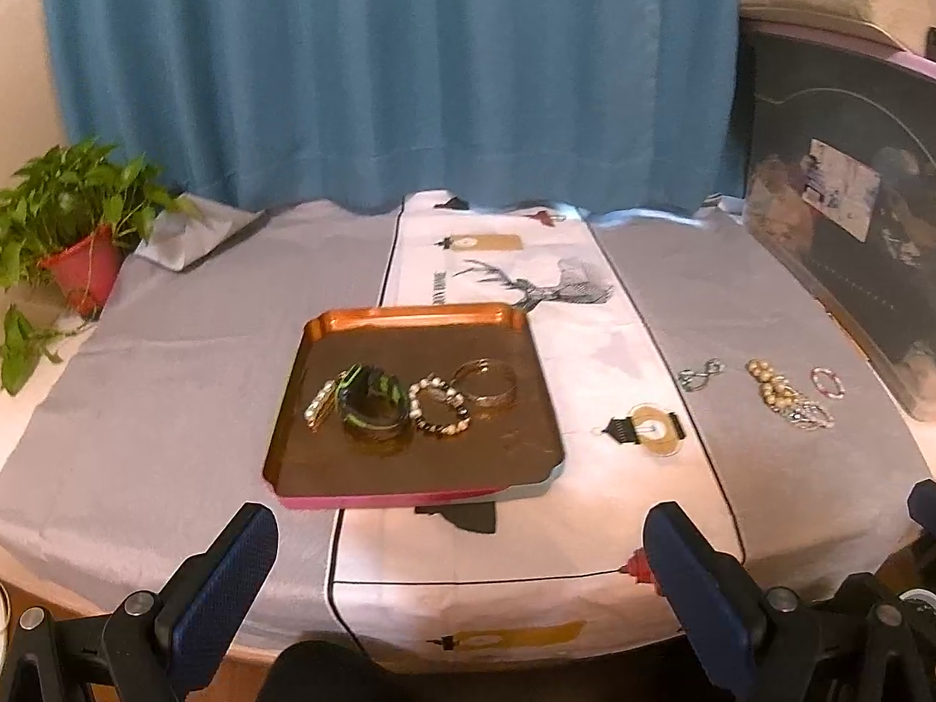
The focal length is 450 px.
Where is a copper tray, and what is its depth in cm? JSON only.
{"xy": [334, 465], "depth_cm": 37.2}
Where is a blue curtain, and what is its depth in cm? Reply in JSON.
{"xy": [392, 44], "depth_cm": 56.9}
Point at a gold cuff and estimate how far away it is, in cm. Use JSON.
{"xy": [487, 382], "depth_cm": 44.5}
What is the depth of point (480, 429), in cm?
39.9
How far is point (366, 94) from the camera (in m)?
0.602
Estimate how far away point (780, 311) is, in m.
0.528
